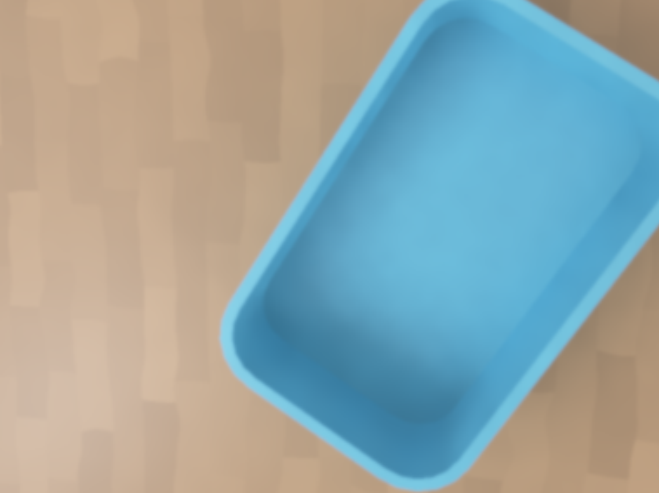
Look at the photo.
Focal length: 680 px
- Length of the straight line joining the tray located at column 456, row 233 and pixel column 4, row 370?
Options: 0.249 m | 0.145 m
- 0.145 m
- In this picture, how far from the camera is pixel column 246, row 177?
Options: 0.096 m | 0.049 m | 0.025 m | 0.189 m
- 0.189 m
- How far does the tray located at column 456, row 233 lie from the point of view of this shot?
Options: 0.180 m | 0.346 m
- 0.180 m
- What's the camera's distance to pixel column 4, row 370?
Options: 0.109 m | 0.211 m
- 0.211 m
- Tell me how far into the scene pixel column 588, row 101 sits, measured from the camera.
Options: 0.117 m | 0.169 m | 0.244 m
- 0.169 m
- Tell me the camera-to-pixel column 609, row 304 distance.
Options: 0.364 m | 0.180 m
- 0.180 m
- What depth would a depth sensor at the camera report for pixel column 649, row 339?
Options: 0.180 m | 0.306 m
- 0.180 m
